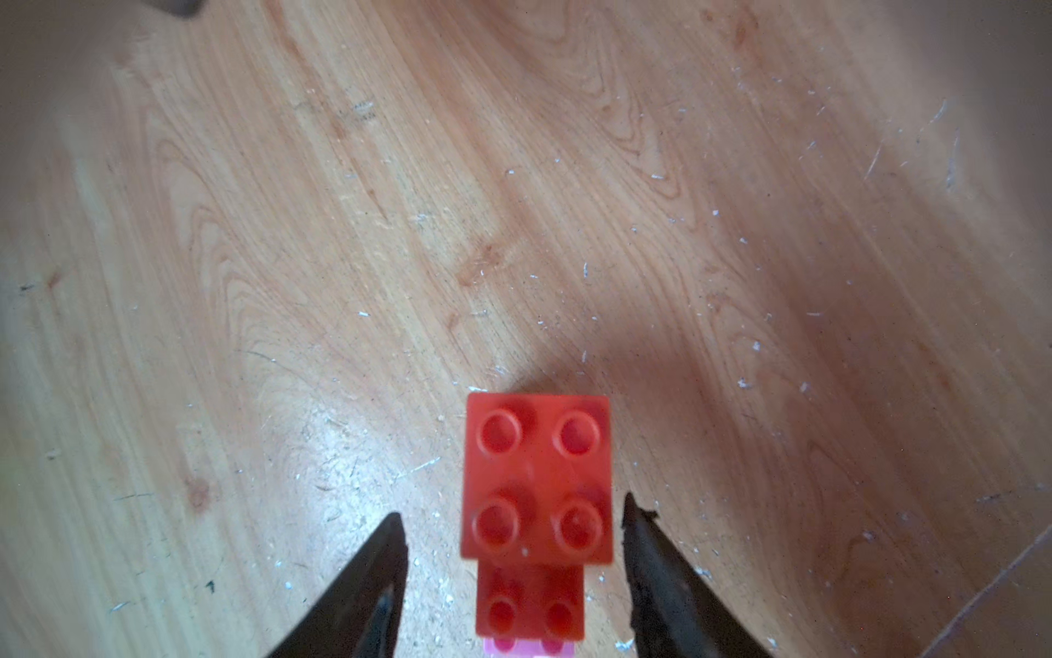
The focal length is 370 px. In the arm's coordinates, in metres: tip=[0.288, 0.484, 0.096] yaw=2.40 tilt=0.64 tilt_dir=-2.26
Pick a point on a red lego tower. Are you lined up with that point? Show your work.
Red lego tower: at (538, 481)
Going straight down, the gripper lands at: (517, 530)
Error right in the picture: about 0.006 m
Error up in the picture: about 0.015 m
Picture right, in the arm's axes = (cos(yaw), sin(yaw)) = (cos(2.40), sin(2.40)) = (-0.737, 0.675)
Picture up, in the arm's axes = (-sin(yaw), cos(yaw)) = (-0.675, -0.737)
Move = error right * picture right + error up * picture up = 0.006 * (-0.737, 0.675) + 0.015 * (-0.675, -0.737) = (-0.015, -0.007) m
Goal = tip + move = (0.288, 0.484) + (-0.015, -0.007) = (0.273, 0.477) m
Distance to move = sqrt((-0.015)^2 + (-0.007)^2) = 0.017 m
Lined up (within 0.02 m)? 0.017 < 0.02, so yes
